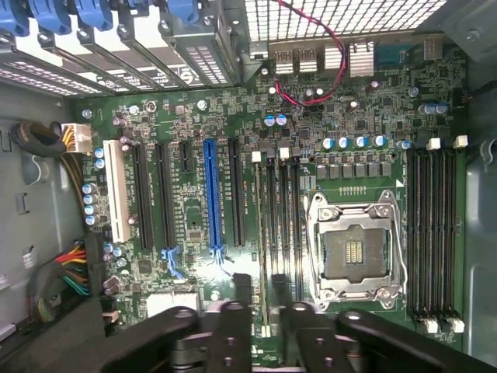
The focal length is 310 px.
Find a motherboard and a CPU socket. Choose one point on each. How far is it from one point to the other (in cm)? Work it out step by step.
Motherboard: at (214, 184), depth ≈ 25.3 cm
CPU socket: at (354, 246), depth ≈ 25.7 cm
Gap in the image plane ≈ 12.8 cm
Depth gap = 25.7 − 25.3 = 0.4 cm
Distance = √(gap in the image plane² + depth gap²) = √(12.8² + 0.4²) = 12.8 cm
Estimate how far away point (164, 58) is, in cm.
17.9
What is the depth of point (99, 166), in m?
0.258
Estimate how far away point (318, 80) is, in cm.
24.6
